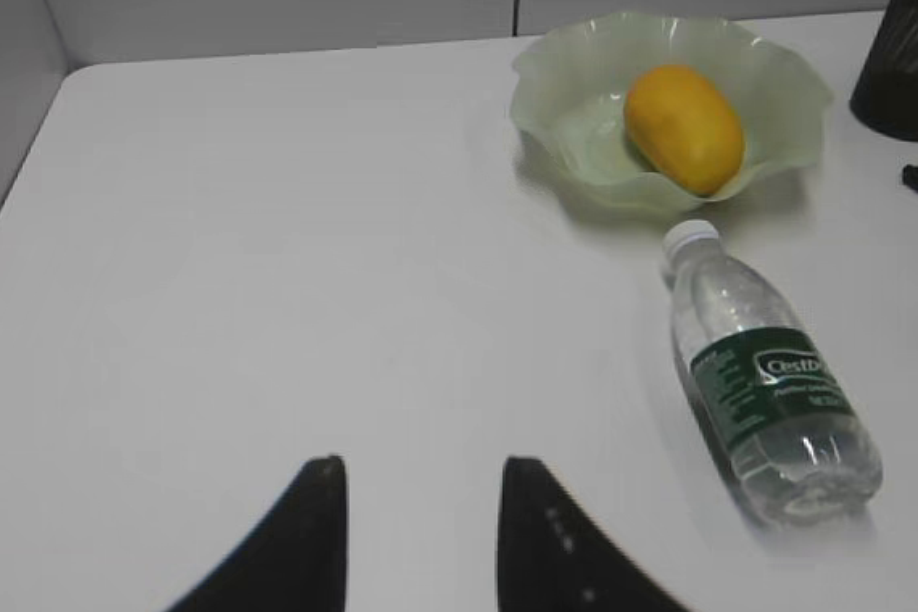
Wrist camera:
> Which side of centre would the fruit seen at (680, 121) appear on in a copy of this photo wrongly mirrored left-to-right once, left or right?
left
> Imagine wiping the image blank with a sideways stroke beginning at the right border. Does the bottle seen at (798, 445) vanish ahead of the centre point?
yes
